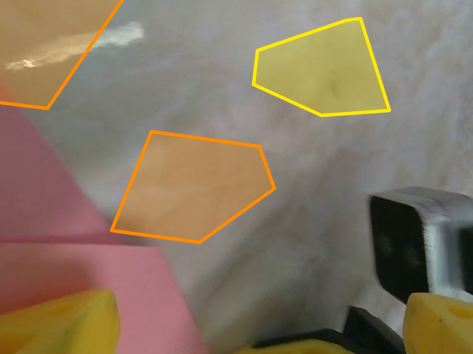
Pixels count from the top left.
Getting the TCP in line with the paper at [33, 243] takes 5 cm to the left and 2 cm up.
